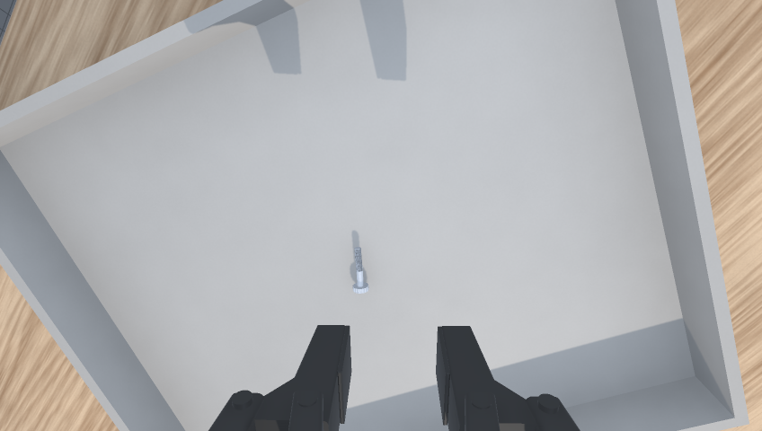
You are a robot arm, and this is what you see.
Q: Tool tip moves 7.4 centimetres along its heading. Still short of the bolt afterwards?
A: no
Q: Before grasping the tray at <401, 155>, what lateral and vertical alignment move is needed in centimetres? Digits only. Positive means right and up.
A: [0.3, 4.9]
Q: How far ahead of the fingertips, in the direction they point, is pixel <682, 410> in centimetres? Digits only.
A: 3.7
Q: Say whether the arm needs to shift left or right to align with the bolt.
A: left
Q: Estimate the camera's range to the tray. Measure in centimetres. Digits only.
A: 17.1
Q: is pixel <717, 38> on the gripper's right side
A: yes
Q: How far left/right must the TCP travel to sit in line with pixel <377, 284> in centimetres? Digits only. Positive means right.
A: -0.7
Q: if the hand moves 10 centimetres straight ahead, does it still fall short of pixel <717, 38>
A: no
